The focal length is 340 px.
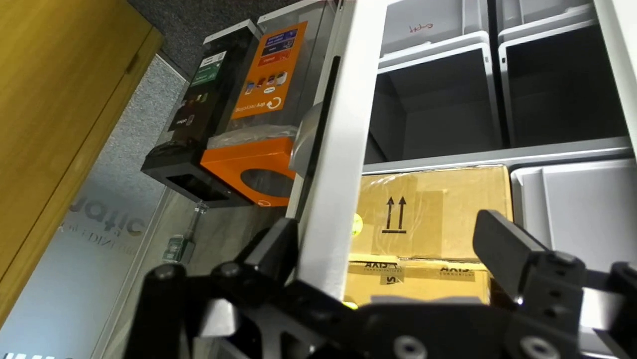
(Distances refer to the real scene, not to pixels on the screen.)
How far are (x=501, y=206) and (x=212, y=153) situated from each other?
78.3 cm

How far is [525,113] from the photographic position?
128.7cm

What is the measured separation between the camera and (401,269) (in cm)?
70.5

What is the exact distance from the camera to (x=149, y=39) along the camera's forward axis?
1482mm

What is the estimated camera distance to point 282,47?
1.149 meters

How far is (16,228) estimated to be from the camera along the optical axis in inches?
41.16

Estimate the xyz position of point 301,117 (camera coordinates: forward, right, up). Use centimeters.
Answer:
(93.8, -3.3, 16.9)

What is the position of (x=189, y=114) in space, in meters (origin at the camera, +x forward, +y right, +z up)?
(1.219, -0.442, 0.229)

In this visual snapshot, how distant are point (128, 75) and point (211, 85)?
413mm

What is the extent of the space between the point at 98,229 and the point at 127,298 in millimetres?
303

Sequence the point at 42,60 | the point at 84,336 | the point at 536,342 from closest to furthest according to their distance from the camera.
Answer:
the point at 536,342, the point at 42,60, the point at 84,336

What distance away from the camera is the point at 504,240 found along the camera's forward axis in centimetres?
13.8

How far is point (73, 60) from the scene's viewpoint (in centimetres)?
122.2

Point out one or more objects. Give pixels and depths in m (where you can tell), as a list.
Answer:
- grey bin (582,215): 0.563 m
- open grey cabinet door (344,140)
- orange recycling bin (249,159): 0.960 m

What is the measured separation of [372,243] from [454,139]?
2.786 ft

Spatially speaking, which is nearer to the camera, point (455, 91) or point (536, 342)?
point (536, 342)

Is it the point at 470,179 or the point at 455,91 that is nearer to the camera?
the point at 470,179

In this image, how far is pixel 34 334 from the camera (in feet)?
3.700
